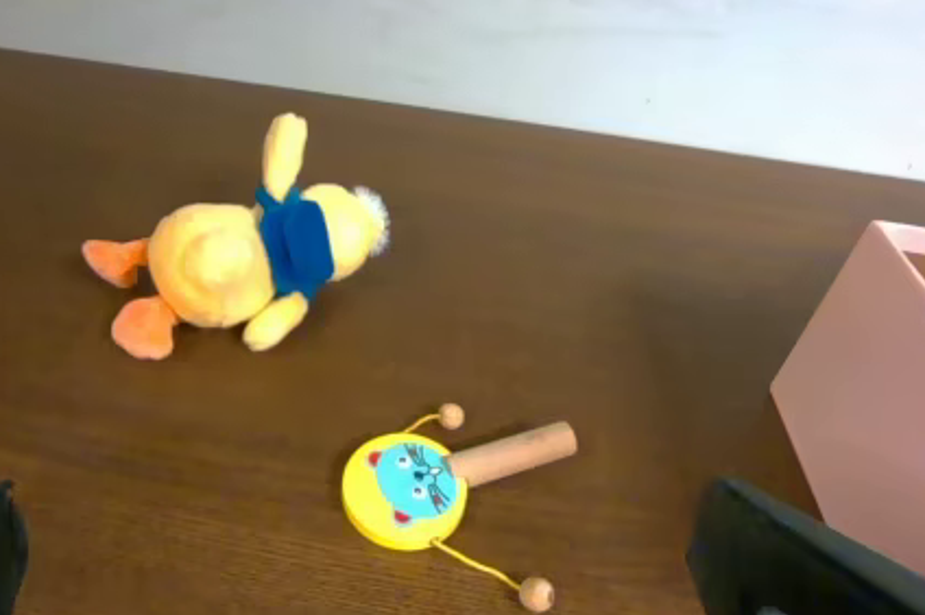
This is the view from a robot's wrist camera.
1. To drag the wooden handle away from the yellow cat-face rattle drum, should I pull it rightward in the picture?
yes
2. If this photo were mirrored horizontally, would the wooden handle appear to the left or right of the yellow cat-face rattle drum?
left
